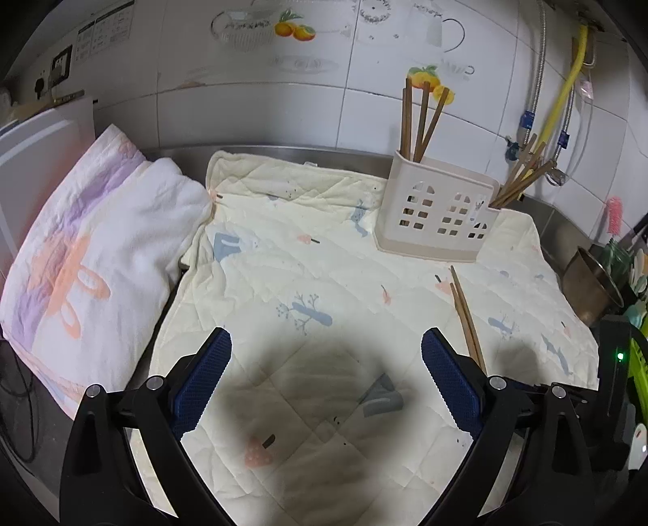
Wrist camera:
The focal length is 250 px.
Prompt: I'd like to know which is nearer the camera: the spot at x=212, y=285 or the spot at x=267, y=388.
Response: the spot at x=267, y=388

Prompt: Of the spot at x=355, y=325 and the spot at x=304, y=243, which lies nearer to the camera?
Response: the spot at x=355, y=325

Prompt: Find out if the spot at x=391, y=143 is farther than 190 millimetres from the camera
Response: yes

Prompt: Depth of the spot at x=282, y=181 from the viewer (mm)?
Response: about 377 millimetres

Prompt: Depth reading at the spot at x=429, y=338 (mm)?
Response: about 102 millimetres

